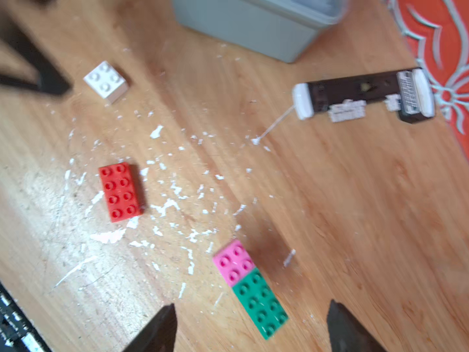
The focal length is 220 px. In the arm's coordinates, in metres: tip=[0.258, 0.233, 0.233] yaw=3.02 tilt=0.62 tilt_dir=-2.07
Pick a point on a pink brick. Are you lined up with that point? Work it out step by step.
Pink brick: pixel (232, 260)
Where the gripper would land if it went straight down: (222, 260)
Offset right in the picture ≈ 0.009 m
Offset up in the picture ≈ -0.001 m
Picture right, in the arm's axes = (cos(yaw), sin(yaw)) = (cos(3.02), sin(3.02)) = (-0.993, 0.121)
Picture up, in the arm's axes = (-sin(yaw), cos(yaw)) = (-0.121, -0.993)
Move = offset right · picture right + offset up · picture up = 0.009 · (-0.993, 0.121) + (-0.001) · (-0.121, -0.993) = (-0.009, 0.002) m
Goal = tip + move = (0.258, 0.233) + (-0.009, 0.002) = (0.249, 0.235) m
Distance to move = √((-0.009)² + 0.002²) = 0.009 m
Lined up (within 0.02 m)? 0.009 < 0.02, so yes
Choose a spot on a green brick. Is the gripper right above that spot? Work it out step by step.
Green brick: pixel (269, 316)
Where the gripper would land if it went straight down: (222, 260)
Offset right in the picture ≈ 0.049 m
Offset up in the picture ≈ -0.053 m
Picture right, in the arm's axes = (cos(yaw), sin(yaw)) = (cos(3.02), sin(3.02)) = (-0.993, 0.121)
Picture up, in the arm's axes = (-sin(yaw), cos(yaw)) = (-0.121, -0.993)
Move = offset right · picture right + offset up · picture up = 0.049 · (-0.993, 0.121) + (-0.053) · (-0.121, -0.993) = (-0.042, 0.059) m
Goal = tip + move = (0.258, 0.233) + (-0.042, 0.059) = (0.216, 0.292) m
Distance to move = √((-0.042)² + 0.059²) = 0.072 m
Lined up (within 0.02 m)? 0.072 ≥ 0.02, so no
